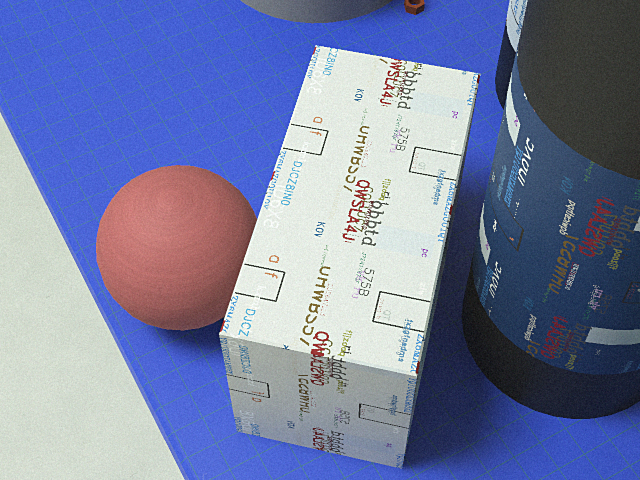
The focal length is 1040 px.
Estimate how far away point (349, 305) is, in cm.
34.9
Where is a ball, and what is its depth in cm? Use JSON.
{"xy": [174, 246], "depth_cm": 38.7}
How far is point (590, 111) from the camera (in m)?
0.277
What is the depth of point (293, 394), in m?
0.370
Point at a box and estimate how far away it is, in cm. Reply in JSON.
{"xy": [349, 256], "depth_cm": 36.0}
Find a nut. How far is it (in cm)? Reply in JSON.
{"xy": [414, 8], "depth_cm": 53.6}
